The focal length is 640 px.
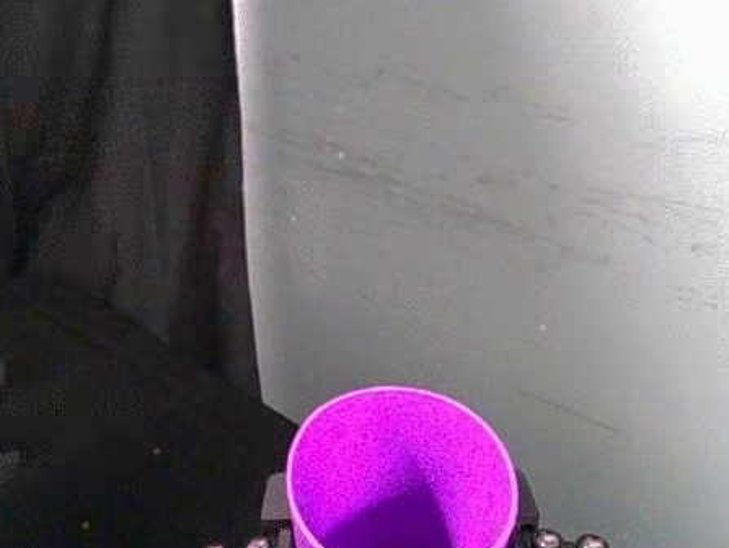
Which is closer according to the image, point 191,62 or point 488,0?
point 488,0

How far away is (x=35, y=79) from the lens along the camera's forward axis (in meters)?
0.794

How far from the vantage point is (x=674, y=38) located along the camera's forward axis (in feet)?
1.891

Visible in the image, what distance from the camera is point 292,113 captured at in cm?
89.9

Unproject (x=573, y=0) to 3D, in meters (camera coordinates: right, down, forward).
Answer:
(0.204, -0.267, 0.623)

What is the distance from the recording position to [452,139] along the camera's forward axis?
29.52 inches

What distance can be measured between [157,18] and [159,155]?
0.187 m

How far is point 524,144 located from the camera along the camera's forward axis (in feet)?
2.281

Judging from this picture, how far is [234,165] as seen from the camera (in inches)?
35.10

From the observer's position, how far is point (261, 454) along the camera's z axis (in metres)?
0.556

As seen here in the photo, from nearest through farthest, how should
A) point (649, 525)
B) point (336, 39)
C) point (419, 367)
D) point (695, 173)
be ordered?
1. point (695, 173)
2. point (649, 525)
3. point (336, 39)
4. point (419, 367)

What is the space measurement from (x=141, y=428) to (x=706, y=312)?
0.544 m

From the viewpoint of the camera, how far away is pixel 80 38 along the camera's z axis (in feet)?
2.680

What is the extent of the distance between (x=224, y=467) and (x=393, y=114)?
466 millimetres

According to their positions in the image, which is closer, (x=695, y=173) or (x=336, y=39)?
(x=695, y=173)

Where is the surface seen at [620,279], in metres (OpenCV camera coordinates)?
(0.265, 0.006, 0.669)

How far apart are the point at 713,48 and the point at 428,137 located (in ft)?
1.028

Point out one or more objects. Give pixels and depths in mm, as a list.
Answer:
- cup [400, 496]: 162 mm
